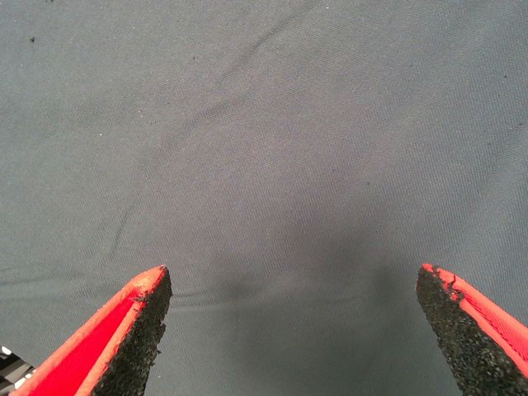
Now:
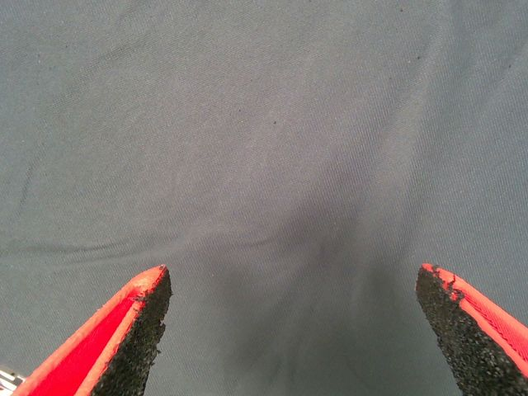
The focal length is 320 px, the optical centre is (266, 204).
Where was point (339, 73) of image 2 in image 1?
[436, 137]
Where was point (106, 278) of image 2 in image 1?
[189, 325]
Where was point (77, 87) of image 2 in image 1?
[174, 142]
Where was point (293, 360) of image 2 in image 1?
out of view
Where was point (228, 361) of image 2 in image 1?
out of view
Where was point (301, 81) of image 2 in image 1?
[397, 144]
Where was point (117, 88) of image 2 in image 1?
[214, 144]
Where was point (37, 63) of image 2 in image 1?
[139, 117]
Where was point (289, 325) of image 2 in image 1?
[367, 382]
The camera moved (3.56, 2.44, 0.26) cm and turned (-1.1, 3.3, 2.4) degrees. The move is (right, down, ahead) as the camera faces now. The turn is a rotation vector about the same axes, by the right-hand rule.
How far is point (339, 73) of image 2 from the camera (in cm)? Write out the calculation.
Same point in image 1: (436, 137)
Lens distortion: small
Without the rotation = (436, 137) rotated by (1.1, -3.3, -2.4) degrees = (411, 126)
Disparity in x = 411 - 339 = 72 px
Pixels from centre = 411 - 266 = 145 px
Depth = (focal length * move right - pixels from centre * move ahead) / disparity = (320 * 3.56 - 145 * 0.26) / 72 = (1139.2 - 37.7) / 72 = 1101.5 / 72 = 15.3 cm
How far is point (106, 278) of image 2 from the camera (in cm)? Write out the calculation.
Same point in image 1: (189, 325)
Lens distortion: small
Without the rotation = (189, 325) rotated by (1.1, -3.3, -2.4) degrees = (175, 323)
Disparity in x = 175 - 106 = 69 px
Pixels from centre = 175 - 266 = -91 px
Depth = (focal length * move right - pixels from centre * move ahead) / disparity = (320 * 3.56 - (-91) * 0.26) / 69 = (1139.2 - (-23.66)) / 69 = 1162.86 / 69 = 16.9 cm
